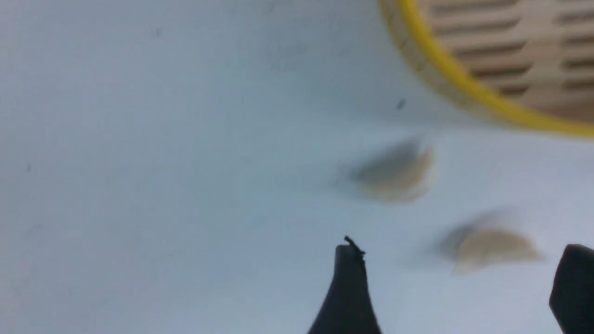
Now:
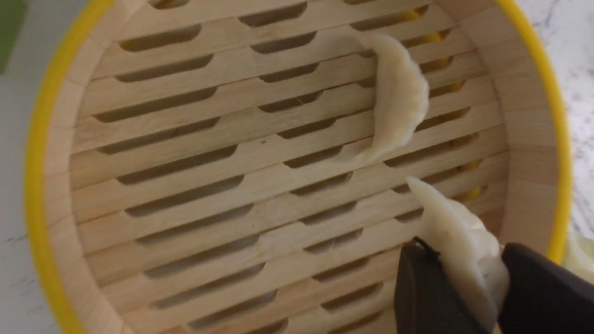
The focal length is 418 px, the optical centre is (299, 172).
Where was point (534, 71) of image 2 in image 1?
out of view
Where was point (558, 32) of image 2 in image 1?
out of view
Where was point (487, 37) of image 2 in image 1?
out of view
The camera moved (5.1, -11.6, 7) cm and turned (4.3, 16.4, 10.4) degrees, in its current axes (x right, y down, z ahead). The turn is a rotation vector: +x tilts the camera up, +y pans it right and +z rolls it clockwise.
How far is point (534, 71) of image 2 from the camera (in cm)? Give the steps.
In image 1: out of view, so can't triangulate
Estimated depth ≈ 19.2 cm
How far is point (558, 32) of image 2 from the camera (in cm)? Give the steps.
In image 1: out of view, so can't triangulate
Estimated depth ≈ 27.2 cm
